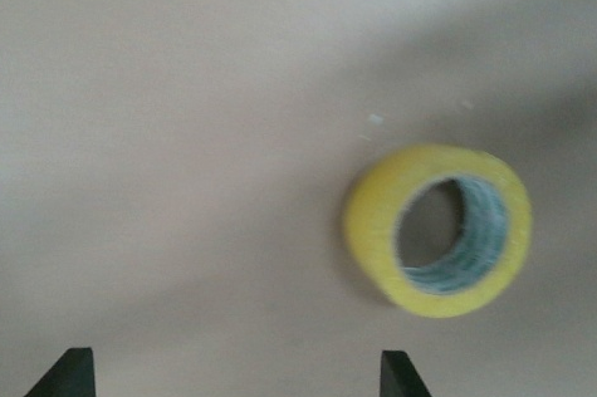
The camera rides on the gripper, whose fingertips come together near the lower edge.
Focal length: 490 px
To get my fingers lined up with the tape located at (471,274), which way and how far do I move sideways? -> right: 153 mm
Forward gap along the gripper's axis between gripper tips and the tape? -> around 175 mm
